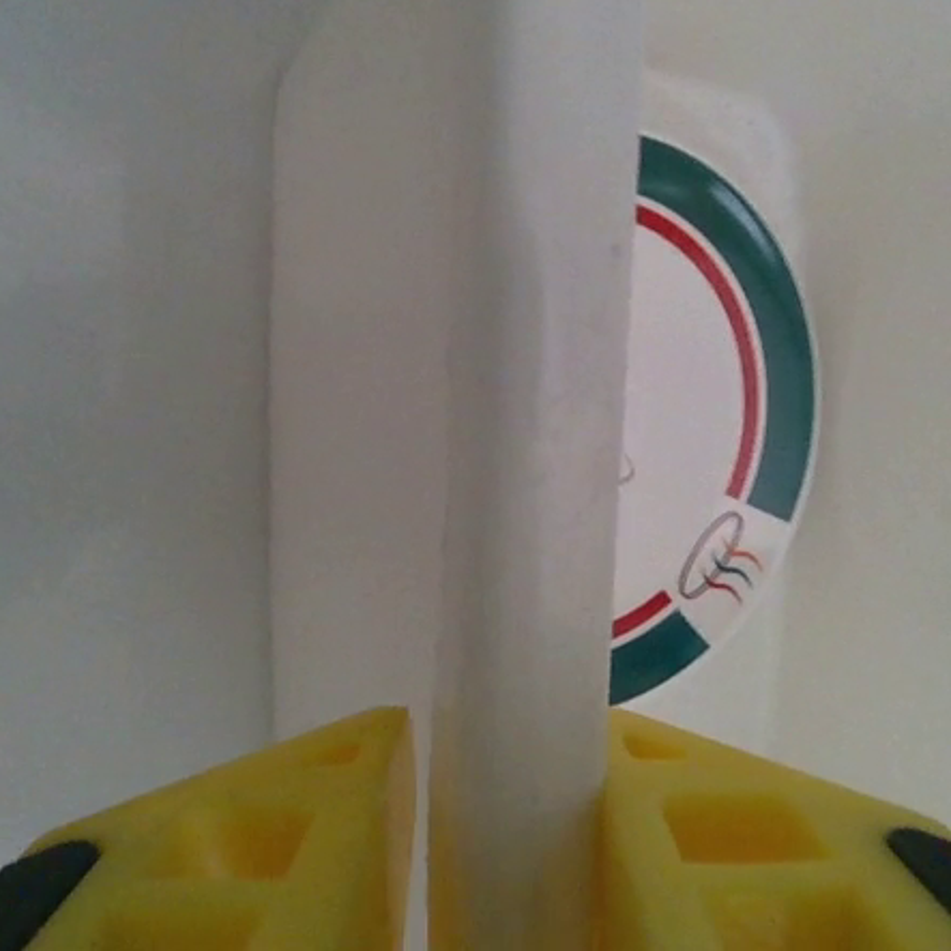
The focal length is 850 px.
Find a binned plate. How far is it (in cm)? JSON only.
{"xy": [720, 423], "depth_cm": 27.2}
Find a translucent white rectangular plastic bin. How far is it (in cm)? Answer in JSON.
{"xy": [123, 205], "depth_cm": 20.9}
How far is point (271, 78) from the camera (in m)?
0.221
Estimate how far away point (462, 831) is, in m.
0.075
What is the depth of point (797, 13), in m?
0.294
